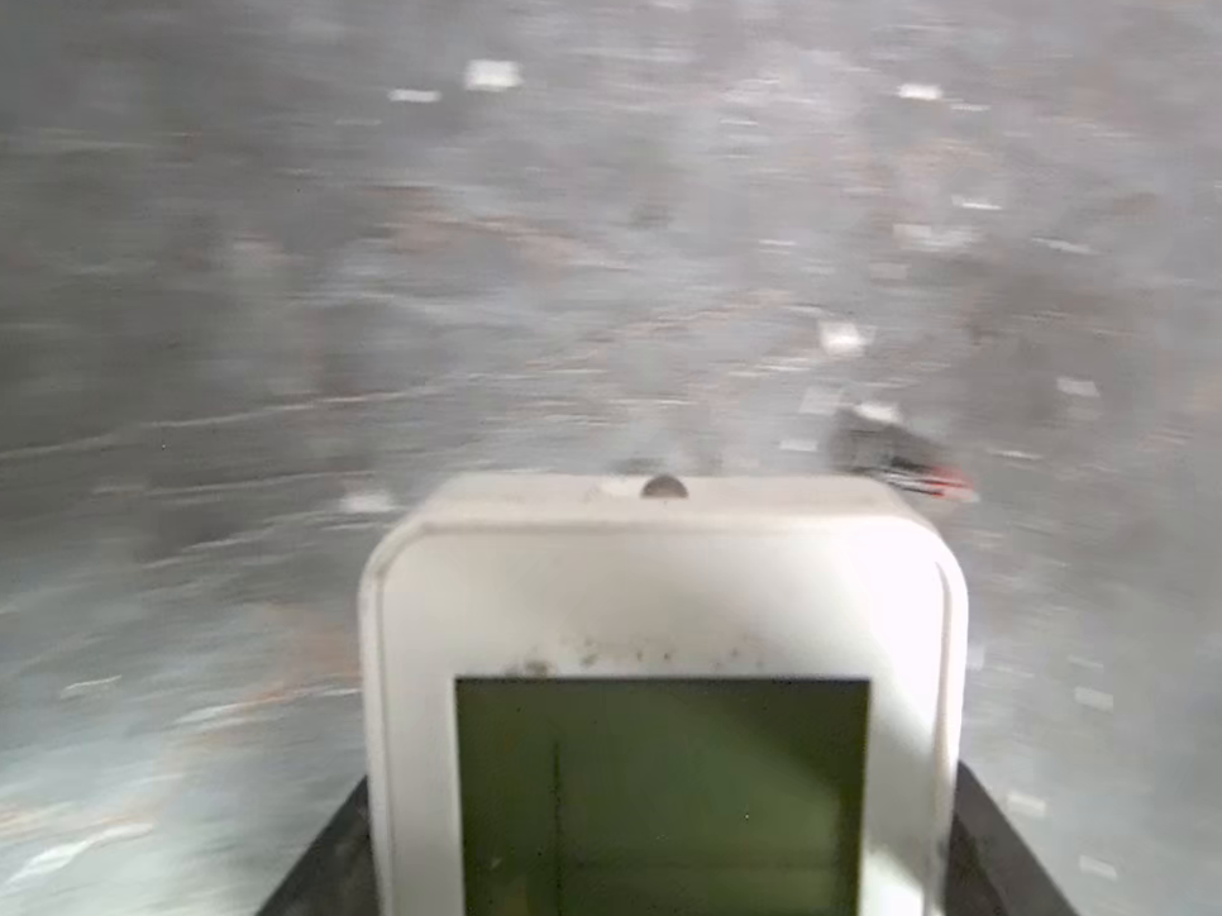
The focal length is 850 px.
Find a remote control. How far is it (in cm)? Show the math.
Position in the image: (658, 604)
Opposite edges: (367, 805), (953, 805)
Span in pixels = 953 − 367 = 586 px
Actual span ≈ 5.3 cm
Distance = focal length × actual span ÷ span in pixels = 850 × 5.3 ÷ 586 = 7.7 cm
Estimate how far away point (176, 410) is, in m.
0.133
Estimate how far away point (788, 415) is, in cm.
21.5
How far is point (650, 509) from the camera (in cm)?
7.5
